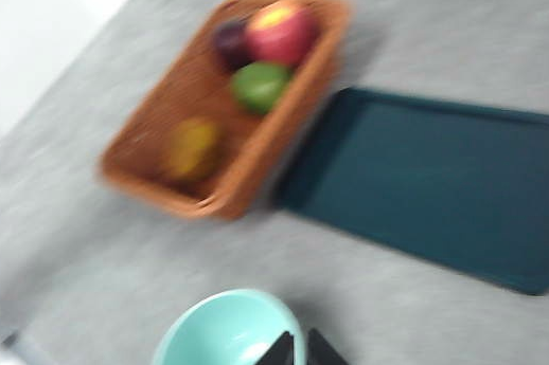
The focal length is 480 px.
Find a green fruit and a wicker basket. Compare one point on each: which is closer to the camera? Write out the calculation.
Green fruit: at (260, 84), depth ≈ 49.4 cm
Wicker basket: at (194, 89), depth ≈ 57.9 cm
Depths: 49.4 < 57.9
Closer: green fruit
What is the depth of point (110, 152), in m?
0.53
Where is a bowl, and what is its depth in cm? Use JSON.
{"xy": [222, 335], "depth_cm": 40.1}
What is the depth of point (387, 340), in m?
0.37
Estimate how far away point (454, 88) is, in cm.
47.4
